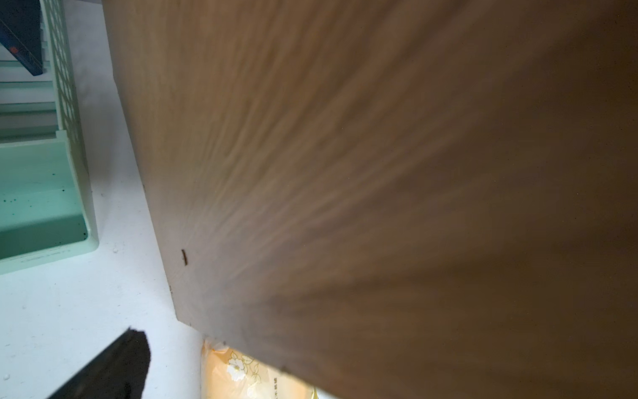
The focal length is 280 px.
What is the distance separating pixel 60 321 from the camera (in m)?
0.219

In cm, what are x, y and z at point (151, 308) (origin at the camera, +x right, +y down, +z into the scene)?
(-15.9, 9.5, 25.6)

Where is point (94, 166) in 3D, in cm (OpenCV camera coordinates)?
(-22.7, -3.1, 25.9)

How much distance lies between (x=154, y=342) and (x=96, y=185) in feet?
0.498

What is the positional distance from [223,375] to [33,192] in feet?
0.742

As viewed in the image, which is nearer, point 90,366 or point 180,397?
point 90,366

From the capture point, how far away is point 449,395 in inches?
1.16

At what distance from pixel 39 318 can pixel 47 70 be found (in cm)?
23.0

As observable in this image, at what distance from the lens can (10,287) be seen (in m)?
0.207

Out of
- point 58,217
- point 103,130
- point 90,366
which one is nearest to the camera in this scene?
point 90,366

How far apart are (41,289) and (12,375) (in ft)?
0.192

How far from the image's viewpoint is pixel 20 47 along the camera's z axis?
0.221m

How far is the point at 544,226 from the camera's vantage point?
0.027m

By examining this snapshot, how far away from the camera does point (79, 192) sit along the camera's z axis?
0.195 metres

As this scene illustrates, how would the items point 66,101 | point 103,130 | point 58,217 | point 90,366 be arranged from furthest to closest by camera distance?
point 103,130, point 58,217, point 66,101, point 90,366

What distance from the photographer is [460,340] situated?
1.12 inches

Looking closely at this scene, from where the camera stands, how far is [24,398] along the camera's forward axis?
19.9 cm

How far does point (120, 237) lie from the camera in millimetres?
256

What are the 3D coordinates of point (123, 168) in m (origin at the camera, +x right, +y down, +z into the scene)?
(-0.205, -0.031, 0.273)

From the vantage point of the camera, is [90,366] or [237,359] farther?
[237,359]

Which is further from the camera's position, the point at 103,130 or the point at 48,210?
the point at 103,130

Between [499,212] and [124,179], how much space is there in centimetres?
32.7
